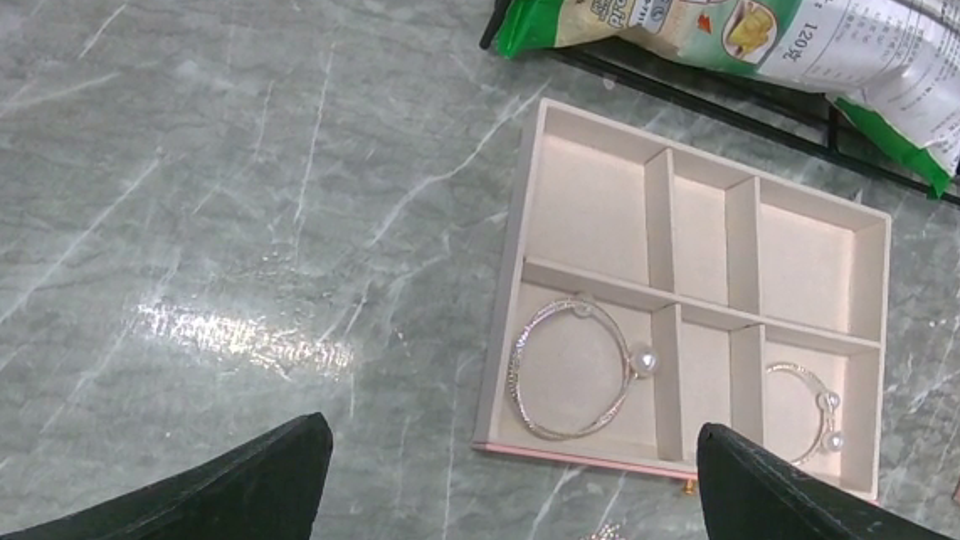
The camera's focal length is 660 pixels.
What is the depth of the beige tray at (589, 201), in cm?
34.6
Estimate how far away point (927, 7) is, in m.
0.288
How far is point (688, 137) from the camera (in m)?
0.370
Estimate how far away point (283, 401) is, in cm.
28.4
